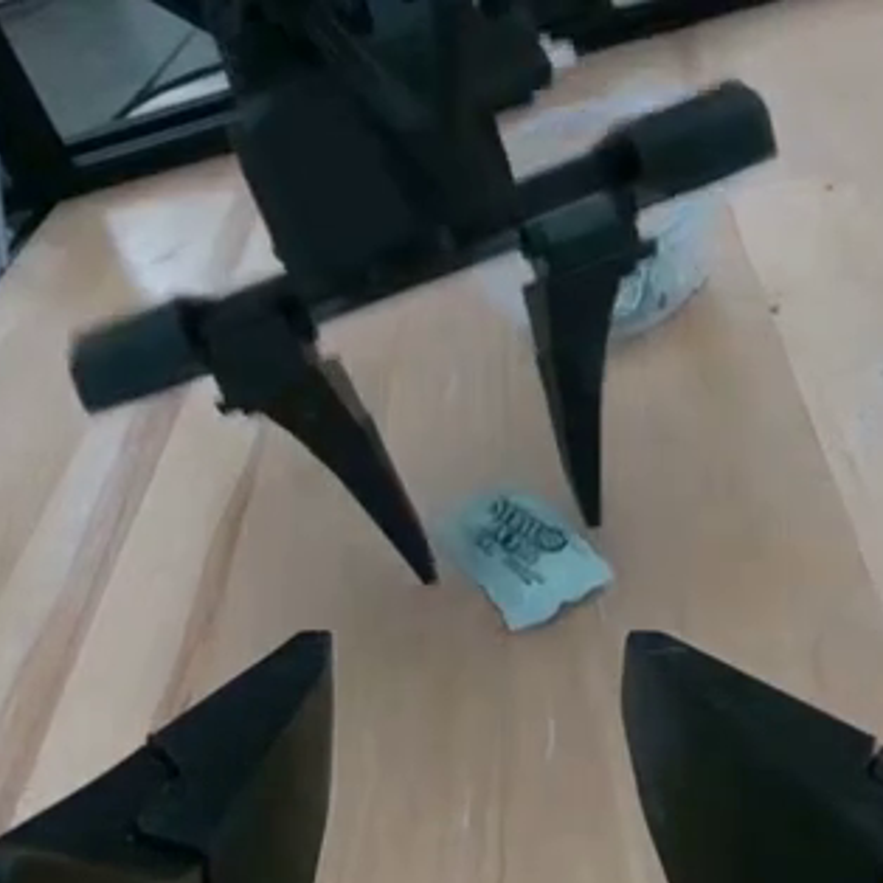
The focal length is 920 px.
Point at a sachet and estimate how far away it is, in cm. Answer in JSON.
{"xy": [530, 555], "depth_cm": 27.1}
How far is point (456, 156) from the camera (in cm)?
22.5
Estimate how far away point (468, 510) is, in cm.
29.3
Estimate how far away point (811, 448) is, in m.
0.268
